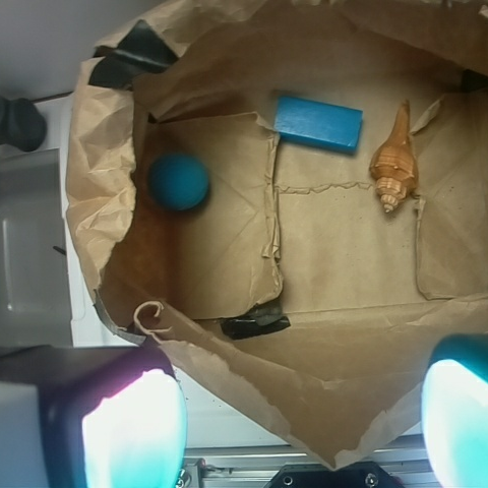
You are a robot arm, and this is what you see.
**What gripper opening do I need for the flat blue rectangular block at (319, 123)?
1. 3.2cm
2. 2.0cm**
1. 3.2cm

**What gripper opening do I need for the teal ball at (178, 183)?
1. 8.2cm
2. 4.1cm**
2. 4.1cm

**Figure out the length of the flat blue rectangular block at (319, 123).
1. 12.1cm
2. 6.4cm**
2. 6.4cm

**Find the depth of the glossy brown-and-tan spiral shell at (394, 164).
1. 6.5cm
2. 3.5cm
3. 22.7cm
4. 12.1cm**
3. 22.7cm

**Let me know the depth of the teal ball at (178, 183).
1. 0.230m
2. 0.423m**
1. 0.230m

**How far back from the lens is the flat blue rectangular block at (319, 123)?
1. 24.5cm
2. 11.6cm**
1. 24.5cm

